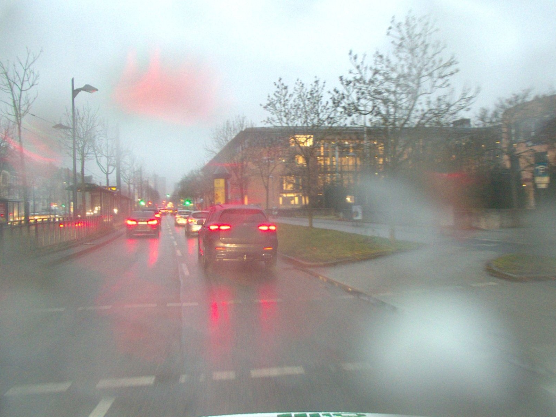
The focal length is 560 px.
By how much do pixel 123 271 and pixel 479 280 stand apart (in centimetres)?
849

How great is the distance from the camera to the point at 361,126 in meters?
20.9

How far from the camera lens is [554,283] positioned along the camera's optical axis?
33.3 ft

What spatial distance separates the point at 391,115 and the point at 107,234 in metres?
19.9

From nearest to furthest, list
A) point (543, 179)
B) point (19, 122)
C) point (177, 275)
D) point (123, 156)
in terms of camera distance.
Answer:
point (177, 275)
point (19, 122)
point (543, 179)
point (123, 156)

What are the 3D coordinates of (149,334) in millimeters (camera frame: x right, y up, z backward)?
(-1608, -1498, -7083)

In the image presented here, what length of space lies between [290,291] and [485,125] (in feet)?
72.7

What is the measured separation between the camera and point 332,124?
31197mm

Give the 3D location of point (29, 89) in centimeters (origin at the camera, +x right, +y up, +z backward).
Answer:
(-753, 346, -1723)

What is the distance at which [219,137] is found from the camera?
57.8m

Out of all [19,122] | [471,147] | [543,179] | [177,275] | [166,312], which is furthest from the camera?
[471,147]

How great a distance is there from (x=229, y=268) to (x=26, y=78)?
9167 millimetres

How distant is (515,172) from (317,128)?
11663 millimetres

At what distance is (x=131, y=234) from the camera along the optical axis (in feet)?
103

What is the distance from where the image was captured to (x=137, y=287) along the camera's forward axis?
11337 mm

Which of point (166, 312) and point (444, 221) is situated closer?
point (166, 312)

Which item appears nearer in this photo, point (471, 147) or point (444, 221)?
point (444, 221)

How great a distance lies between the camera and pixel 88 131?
2817 cm

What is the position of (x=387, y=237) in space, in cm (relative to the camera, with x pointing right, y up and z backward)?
(391, -98, -1992)

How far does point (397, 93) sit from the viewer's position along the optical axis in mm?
20321

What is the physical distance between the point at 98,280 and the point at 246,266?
336 centimetres

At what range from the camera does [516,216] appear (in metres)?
30.0

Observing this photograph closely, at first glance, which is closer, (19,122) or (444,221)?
(19,122)
